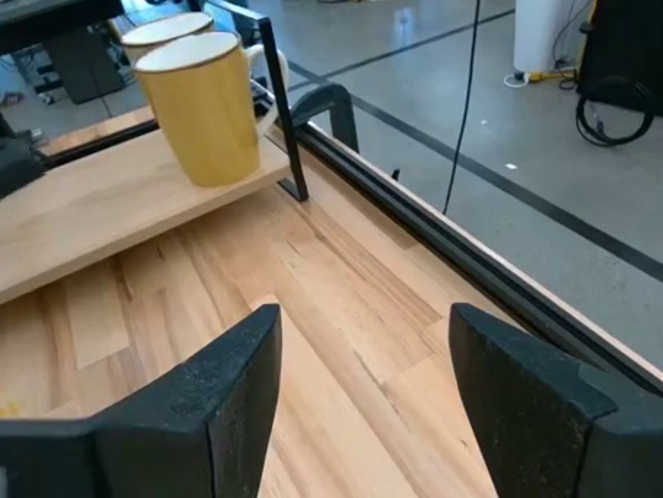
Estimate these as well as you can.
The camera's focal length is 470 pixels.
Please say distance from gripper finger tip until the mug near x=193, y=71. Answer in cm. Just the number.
32.9
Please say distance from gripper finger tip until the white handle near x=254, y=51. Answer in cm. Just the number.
36.3
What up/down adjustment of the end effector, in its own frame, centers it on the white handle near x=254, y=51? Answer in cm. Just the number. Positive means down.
-6.6
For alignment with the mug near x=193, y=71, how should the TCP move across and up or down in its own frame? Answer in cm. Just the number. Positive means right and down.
[-11.8, -5.0]
